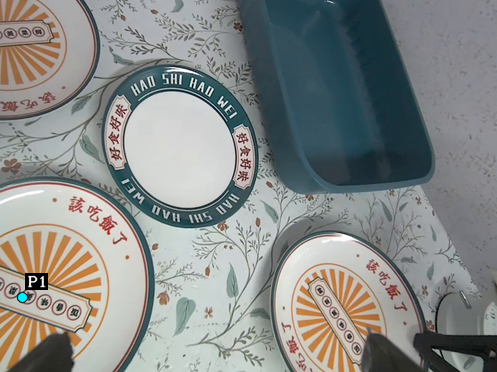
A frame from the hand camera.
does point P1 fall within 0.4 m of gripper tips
yes
